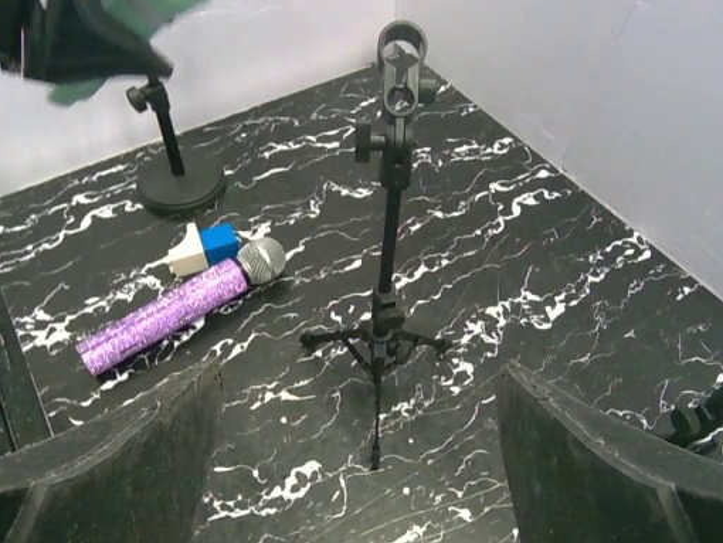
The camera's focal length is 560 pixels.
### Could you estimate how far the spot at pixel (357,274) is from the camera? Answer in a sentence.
Looking through the camera, the spot at pixel (357,274) is about 663 mm away.

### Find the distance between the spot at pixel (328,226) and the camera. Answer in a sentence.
Looking through the camera, the spot at pixel (328,226) is about 712 mm away.

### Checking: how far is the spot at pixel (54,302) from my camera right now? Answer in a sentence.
The camera sees the spot at pixel (54,302) at a depth of 627 mm.

